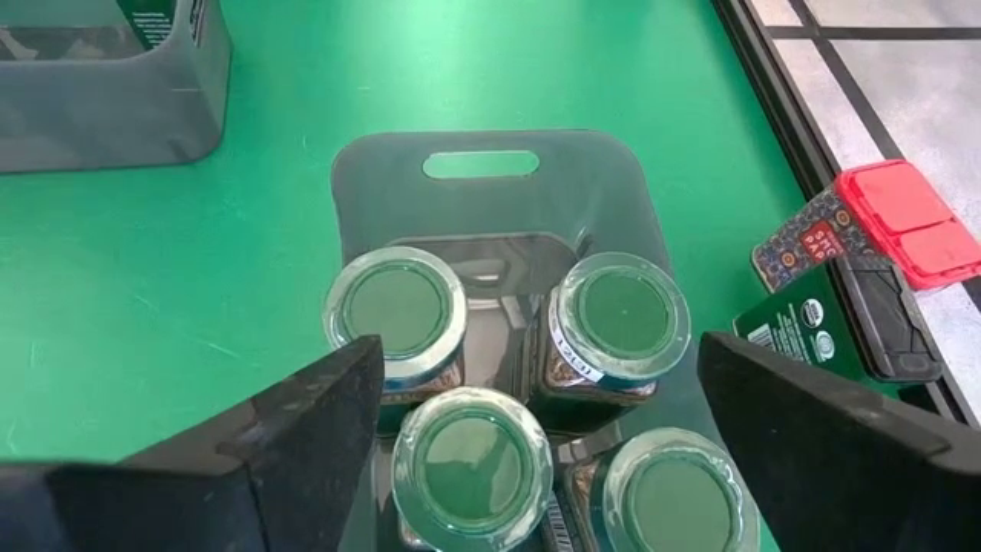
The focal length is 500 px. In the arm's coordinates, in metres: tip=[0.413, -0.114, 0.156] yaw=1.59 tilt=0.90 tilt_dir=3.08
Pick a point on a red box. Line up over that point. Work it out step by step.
Red box: pixel (905, 223)
Spot straight below the gripper: (508, 412)
Error right in the picture ≈ 0.192 m
Error up in the picture ≈ 0.101 m
Picture right, in the arm's axes = (cos(yaw), sin(yaw)) = (cos(1.59), sin(1.59)) = (-0.019, 1.000)
Picture up, in the arm's axes = (-sin(yaw), cos(yaw)) = (-1.000, -0.019)
Move = error right × picture right + error up × picture up = 0.192 × (-0.019, 1.000) + 0.101 × (-1.000, -0.019) = (-0.105, 0.190) m
New position = tip + move = (0.413, -0.114) + (-0.105, 0.190) = (0.308, 0.076) m
Length of the move = √((-0.105)² + 0.190²) = 0.217 m
Already lined up (within 0.02 m)? 0.217 ≥ 0.02, so no
